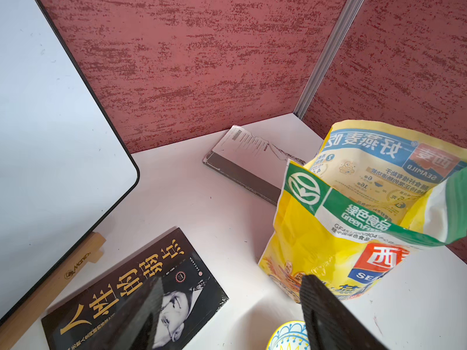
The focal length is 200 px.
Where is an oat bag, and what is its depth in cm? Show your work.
Location: (380, 199)
Endpoints: (348, 298), (408, 129)
Size in pixels = √((408 − 348)² + (298 − 129)²) = 179 px
Real size ≈ 20.2 cm
Distance = focal length × real size ÷ size in pixels = 200 × 20.2 ÷ 179 = 22.6 cm
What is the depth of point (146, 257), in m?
0.328
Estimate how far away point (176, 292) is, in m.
0.308
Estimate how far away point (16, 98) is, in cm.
21.6
